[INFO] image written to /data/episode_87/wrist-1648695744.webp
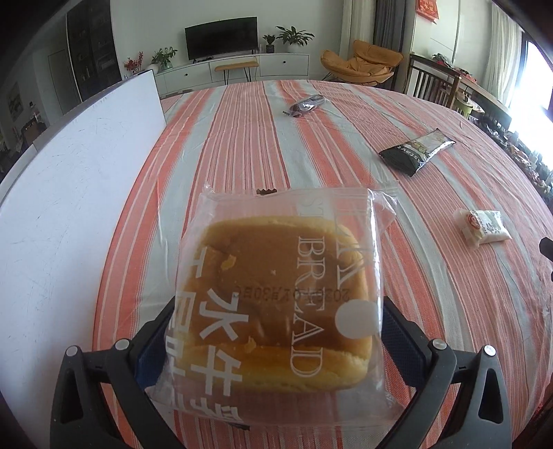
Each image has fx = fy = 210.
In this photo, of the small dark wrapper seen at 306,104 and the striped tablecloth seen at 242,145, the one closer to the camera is the striped tablecloth.
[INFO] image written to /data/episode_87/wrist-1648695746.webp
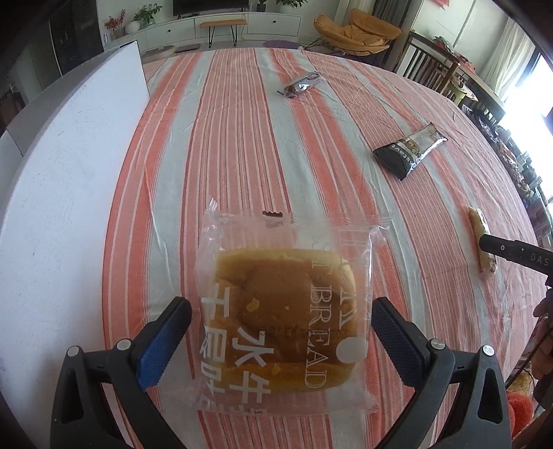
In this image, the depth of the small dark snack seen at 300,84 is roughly 229 mm.
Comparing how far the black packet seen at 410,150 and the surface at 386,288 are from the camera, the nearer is the surface at 386,288.
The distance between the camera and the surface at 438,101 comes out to 380 mm.
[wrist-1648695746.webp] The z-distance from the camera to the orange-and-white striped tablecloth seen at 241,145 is 186 mm.
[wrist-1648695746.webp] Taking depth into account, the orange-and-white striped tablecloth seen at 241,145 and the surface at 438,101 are 600 mm apart.
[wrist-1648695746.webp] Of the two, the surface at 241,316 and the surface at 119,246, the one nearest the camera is the surface at 241,316.
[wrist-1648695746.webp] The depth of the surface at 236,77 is 248 mm.
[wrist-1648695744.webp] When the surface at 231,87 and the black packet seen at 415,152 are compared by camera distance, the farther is the surface at 231,87.
